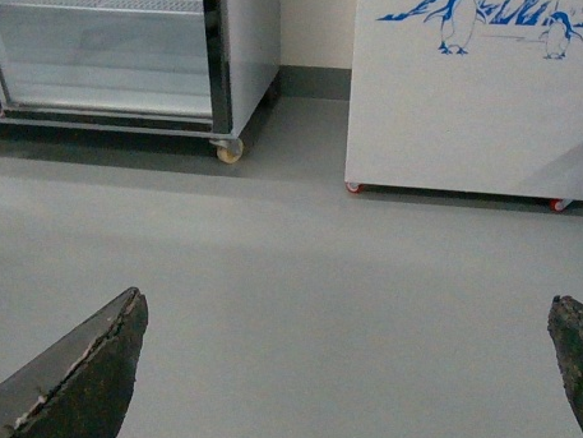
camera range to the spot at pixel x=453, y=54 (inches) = 33.3
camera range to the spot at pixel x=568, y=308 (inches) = 3.7
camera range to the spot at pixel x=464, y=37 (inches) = 32.5
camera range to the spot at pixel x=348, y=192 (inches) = 43.1
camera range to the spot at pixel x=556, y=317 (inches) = 3.8
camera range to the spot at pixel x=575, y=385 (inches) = 3.6
